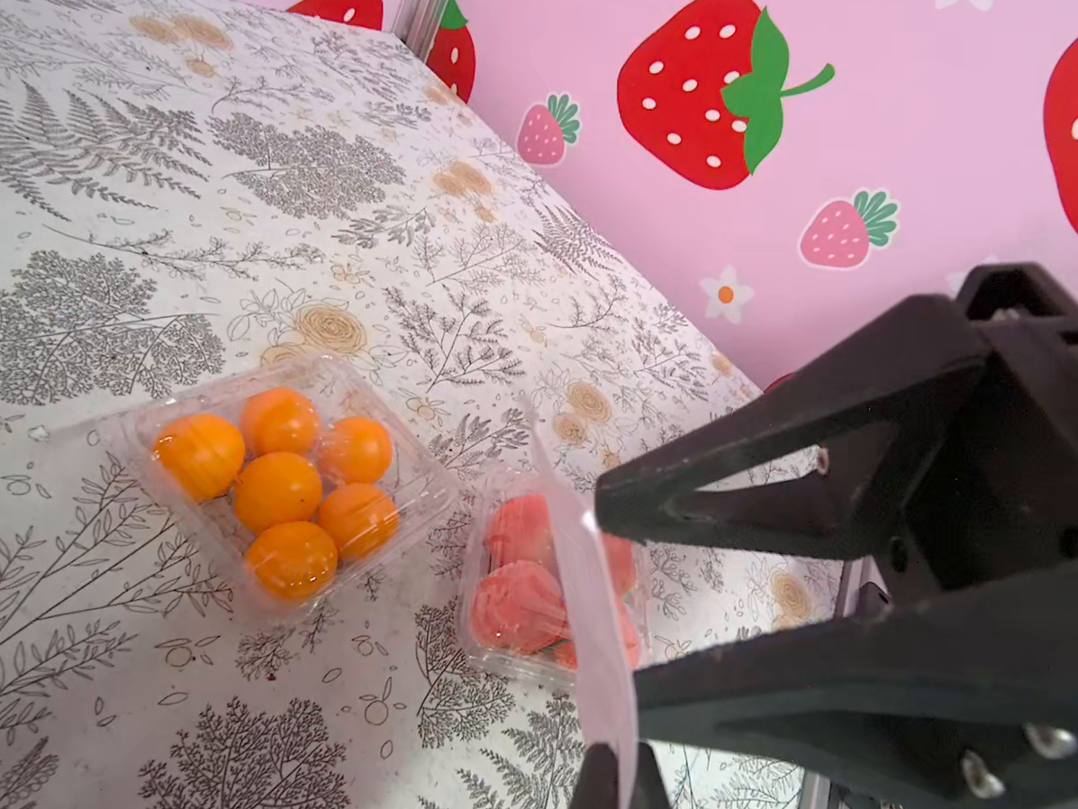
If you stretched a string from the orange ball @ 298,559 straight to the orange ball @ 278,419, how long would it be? 0.071 metres
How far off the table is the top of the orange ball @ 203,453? 0.026 metres
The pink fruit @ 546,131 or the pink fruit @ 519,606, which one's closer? The pink fruit @ 519,606
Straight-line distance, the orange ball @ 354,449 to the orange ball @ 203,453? 0.056 metres
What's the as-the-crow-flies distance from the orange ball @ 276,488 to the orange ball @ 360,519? 0.034 metres
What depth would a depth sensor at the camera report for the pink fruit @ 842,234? 0.610 metres
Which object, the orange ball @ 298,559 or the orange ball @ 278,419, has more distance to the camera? The orange ball @ 278,419
